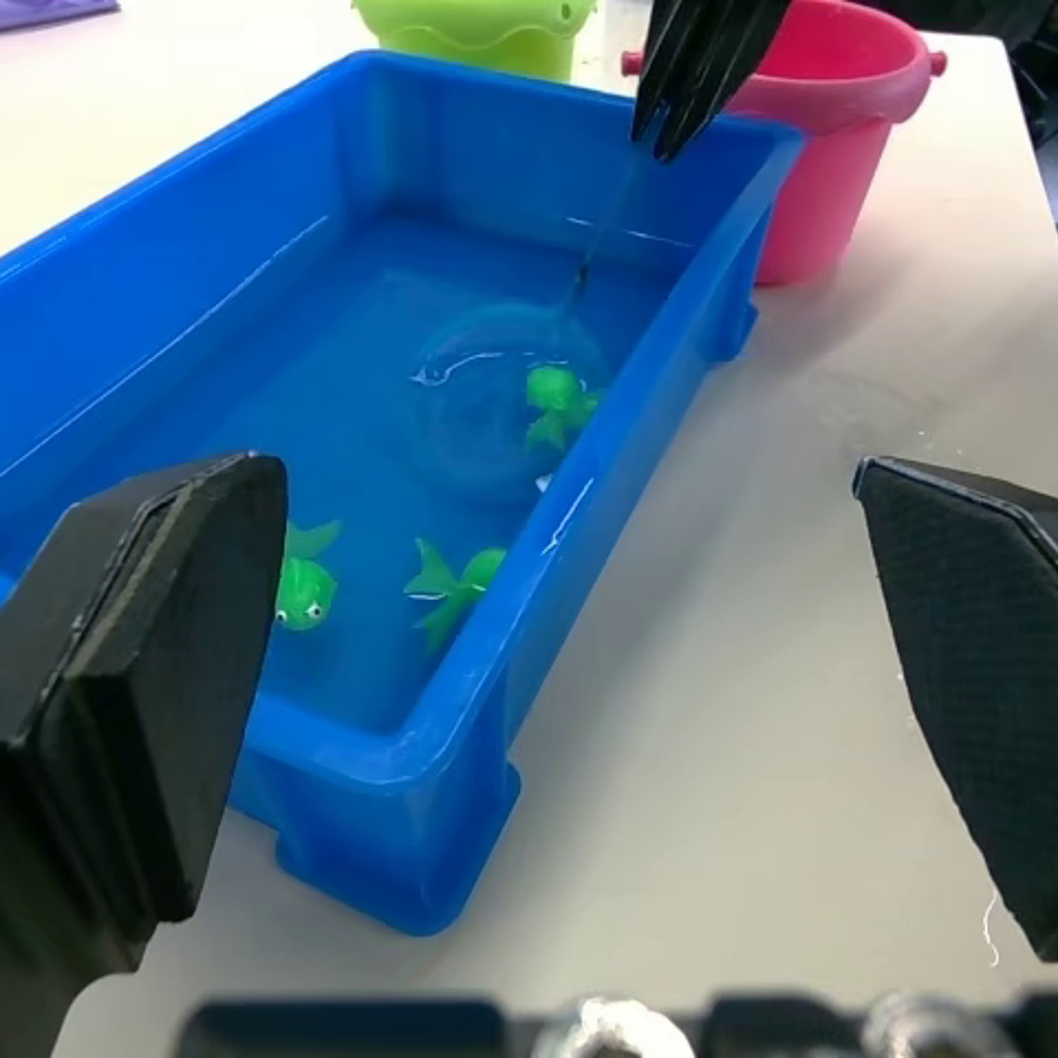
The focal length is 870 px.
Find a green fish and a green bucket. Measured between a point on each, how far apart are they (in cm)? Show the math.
Green fish: pixel (303, 589), depth ~ 22.6 cm
Green bucket: pixel (523, 38), depth ~ 36.8 cm
Offset across the image ~ 23.4 cm
Depth offset = 36.8 - 22.6 = 14.2 cm
Straight-line distance = sqrt(offset across the image**2 + depth offset**2) = sqrt(23.4**2 + 14.2**2) = 27.4 cm
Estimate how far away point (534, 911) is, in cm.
18.7
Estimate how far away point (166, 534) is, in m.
0.068
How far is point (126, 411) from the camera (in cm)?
28.0
